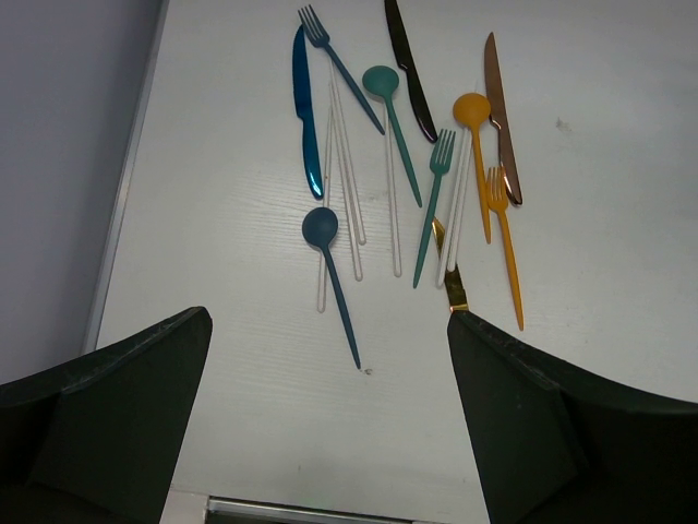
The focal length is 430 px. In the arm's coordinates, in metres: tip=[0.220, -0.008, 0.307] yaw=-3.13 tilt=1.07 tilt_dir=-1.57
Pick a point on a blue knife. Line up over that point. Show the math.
Blue knife: pixel (303, 115)
Where the gripper would land: (334, 338)
Error right in the image ≈ -0.035 m
Error up in the image ≈ 0.247 m
Image right, in the arm's axes = (cos(yaw), sin(yaw)) = (cos(-3.13), sin(-3.13)) = (-1.000, -0.012)
Image up, in the arm's axes = (-sin(yaw), cos(yaw)) = (0.012, -1.000)
Move = error right * image right + error up * image up = -0.035 * (-1.000, -0.012) + 0.247 * (0.012, -1.000) = (0.038, -0.247) m
Goal = tip + move = (0.220, -0.008) + (0.038, -0.247) = (0.258, -0.255) m
Distance to move = sqrt(0.038^2 + (-0.247)^2) = 0.250 m
Lined up before moving (within 0.02 m)? 0.250 >= 0.02, so no
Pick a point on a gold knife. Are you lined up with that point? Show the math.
Gold knife: pixel (453, 286)
Where the gripper would land: (334, 338)
Error right in the image ≈ 0.126 m
Error up in the image ≈ 0.055 m
Image right, in the arm's axes = (cos(yaw), sin(yaw)) = (cos(-3.13), sin(-3.13)) = (-1.000, -0.012)
Image up, in the arm's axes = (-sin(yaw), cos(yaw)) = (0.012, -1.000)
Move = error right * image right + error up * image up = 0.126 * (-1.000, -0.012) + 0.055 * (0.012, -1.000) = (-0.125, -0.057) m
Goal = tip + move = (0.220, -0.008) + (-0.125, -0.057) = (0.095, -0.065) m
Distance to move = sqrt((-0.125)^2 + (-0.057)^2) = 0.137 m
Lined up (within 0.02 m)? 0.137 >= 0.02, so no
